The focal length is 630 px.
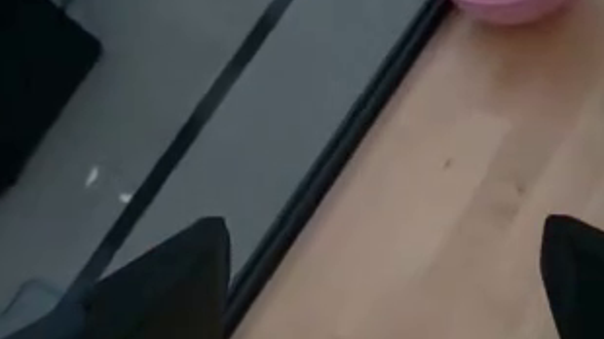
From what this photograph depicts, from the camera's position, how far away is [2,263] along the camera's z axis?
1965mm

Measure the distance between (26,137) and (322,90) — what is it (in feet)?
3.50

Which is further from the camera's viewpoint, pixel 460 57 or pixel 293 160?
pixel 293 160

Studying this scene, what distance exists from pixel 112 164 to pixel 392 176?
1506mm

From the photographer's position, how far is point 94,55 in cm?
220.1

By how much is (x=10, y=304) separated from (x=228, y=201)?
2.449 ft

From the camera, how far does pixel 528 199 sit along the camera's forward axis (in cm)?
50.5

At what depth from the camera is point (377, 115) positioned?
61.0cm

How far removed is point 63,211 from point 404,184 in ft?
5.23

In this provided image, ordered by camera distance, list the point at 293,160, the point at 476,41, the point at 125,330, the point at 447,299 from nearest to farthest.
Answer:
the point at 125,330
the point at 447,299
the point at 476,41
the point at 293,160

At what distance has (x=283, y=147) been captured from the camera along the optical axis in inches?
64.64

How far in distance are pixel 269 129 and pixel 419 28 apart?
1088 millimetres

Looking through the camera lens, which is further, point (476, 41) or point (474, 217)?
point (476, 41)

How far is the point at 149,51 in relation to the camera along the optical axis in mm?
2091

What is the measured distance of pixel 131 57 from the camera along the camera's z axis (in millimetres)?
2120

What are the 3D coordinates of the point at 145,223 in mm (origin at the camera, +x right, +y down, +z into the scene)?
(-425, 144, 1756)

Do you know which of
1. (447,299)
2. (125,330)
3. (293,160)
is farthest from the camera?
(293,160)

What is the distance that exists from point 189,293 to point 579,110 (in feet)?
1.66

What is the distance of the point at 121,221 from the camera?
180.2 centimetres

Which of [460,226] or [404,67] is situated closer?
[460,226]

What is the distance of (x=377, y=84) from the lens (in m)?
0.61

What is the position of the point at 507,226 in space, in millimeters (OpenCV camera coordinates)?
(166, 46, 504)

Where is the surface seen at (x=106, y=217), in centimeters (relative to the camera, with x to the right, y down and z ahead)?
(-55.6, 13.4, 184.0)
